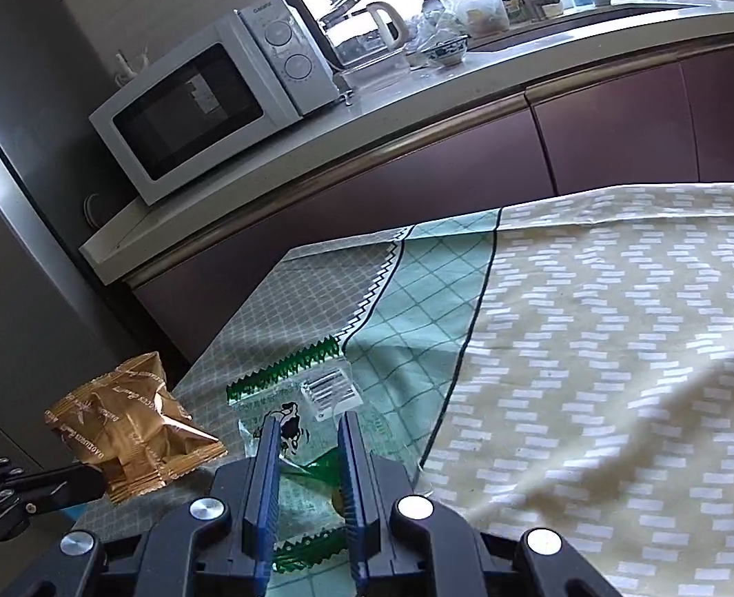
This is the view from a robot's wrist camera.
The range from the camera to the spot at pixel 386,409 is 24.0cm.
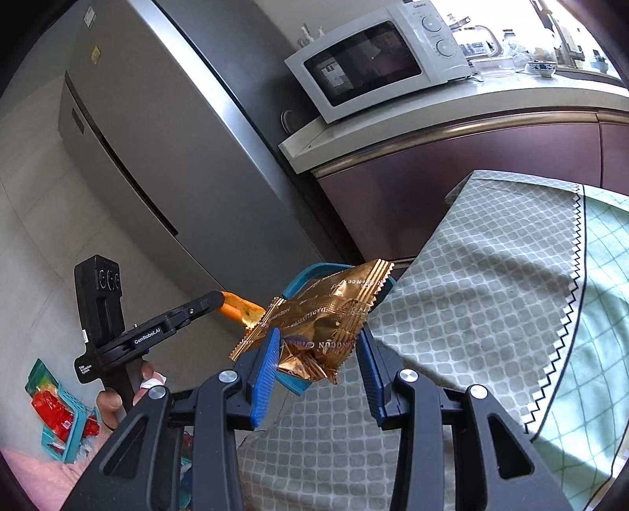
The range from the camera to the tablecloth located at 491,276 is 16.4cm.
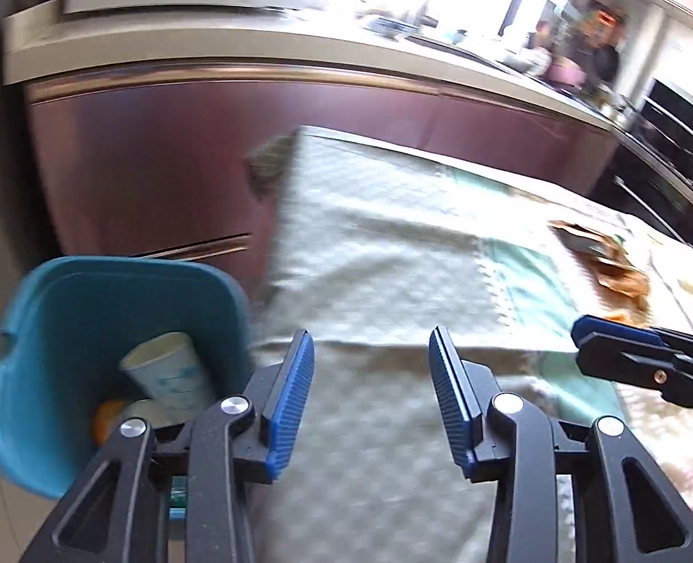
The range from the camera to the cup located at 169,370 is 28.3cm.
